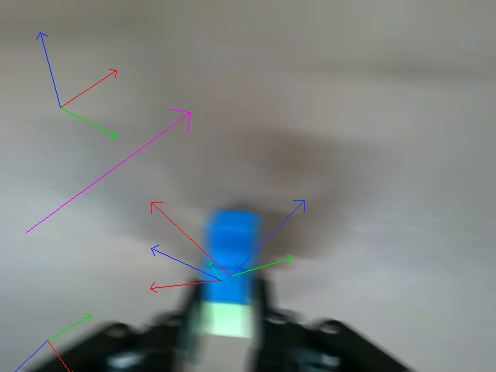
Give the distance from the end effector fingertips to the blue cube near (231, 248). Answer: 4.0 centimeters.
